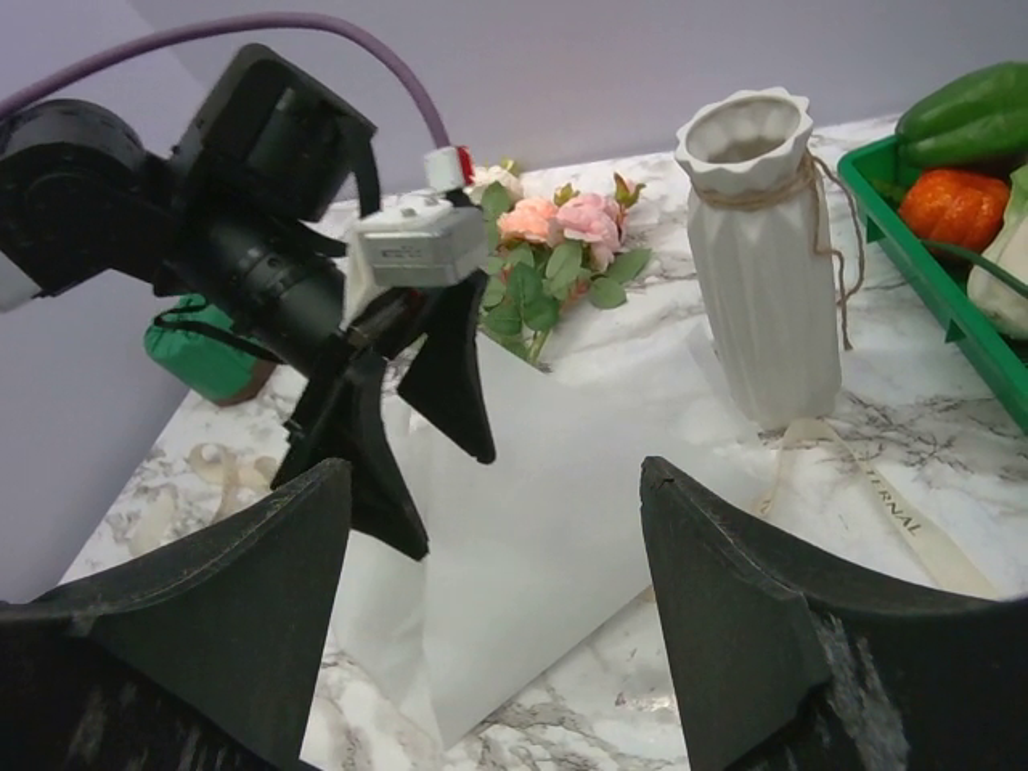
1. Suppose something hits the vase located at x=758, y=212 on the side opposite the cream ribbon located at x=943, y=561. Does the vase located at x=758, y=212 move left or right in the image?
right
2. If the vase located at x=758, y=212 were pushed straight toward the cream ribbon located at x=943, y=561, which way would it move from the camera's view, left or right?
right
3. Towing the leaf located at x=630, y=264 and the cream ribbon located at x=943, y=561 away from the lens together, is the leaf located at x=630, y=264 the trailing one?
no
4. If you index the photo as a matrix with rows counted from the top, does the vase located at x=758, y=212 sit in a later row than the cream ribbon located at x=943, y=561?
no
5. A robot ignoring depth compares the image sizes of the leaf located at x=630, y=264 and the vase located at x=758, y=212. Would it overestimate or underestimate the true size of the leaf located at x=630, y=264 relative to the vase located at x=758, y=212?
underestimate
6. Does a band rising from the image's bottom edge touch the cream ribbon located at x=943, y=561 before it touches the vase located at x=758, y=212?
yes
